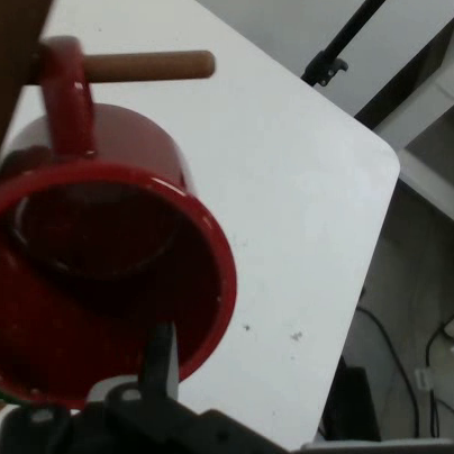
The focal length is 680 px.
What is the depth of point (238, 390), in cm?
51.1
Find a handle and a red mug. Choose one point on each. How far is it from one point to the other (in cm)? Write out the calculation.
Handle: at (66, 90), depth: about 21.8 cm
Red mug: at (91, 245), depth: about 30.7 cm
Difference across the image: about 4.9 cm
Depth difference = 30.7 - 21.8 = 8.9 cm
Total distance = sqrt(difference across the image^2 + depth difference^2) = sqrt(4.9^2 + 8.9^2) = 10.2 cm
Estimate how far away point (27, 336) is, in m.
0.268
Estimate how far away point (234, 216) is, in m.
0.588
